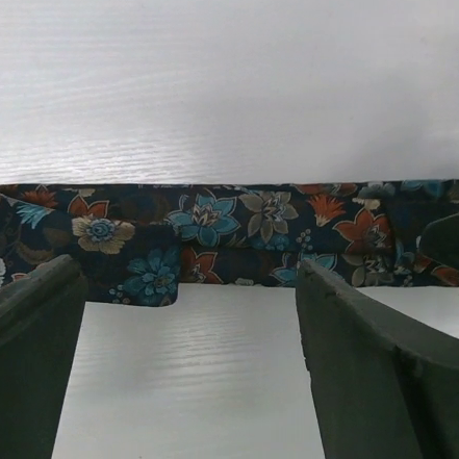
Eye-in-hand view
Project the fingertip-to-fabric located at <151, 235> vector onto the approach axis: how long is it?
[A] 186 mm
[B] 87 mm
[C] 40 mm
C
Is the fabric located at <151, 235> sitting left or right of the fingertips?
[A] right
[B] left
B
